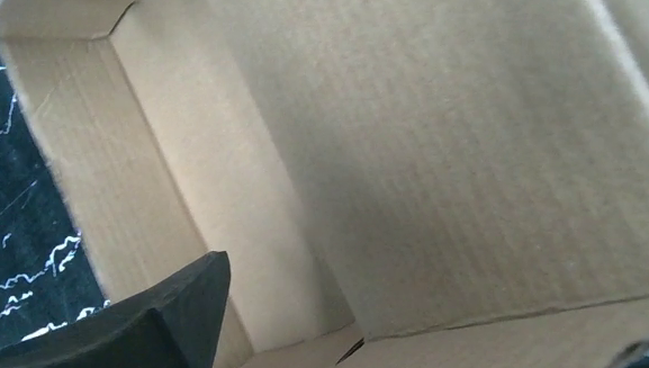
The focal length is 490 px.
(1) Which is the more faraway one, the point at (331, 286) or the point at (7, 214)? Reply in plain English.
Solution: The point at (7, 214) lies farther out.
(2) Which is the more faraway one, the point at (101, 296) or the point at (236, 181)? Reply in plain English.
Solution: The point at (101, 296) lies farther out.
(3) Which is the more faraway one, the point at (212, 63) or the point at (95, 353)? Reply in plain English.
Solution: The point at (212, 63) lies farther out.
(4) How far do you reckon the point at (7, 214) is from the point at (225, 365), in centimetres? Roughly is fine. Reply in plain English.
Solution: 16 cm or so.
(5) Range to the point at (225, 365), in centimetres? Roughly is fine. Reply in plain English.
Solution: That's 21 cm.
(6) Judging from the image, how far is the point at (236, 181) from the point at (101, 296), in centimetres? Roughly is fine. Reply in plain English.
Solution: Straight line: 10 cm.
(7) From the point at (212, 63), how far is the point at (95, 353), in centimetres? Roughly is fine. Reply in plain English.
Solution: Estimated: 17 cm.
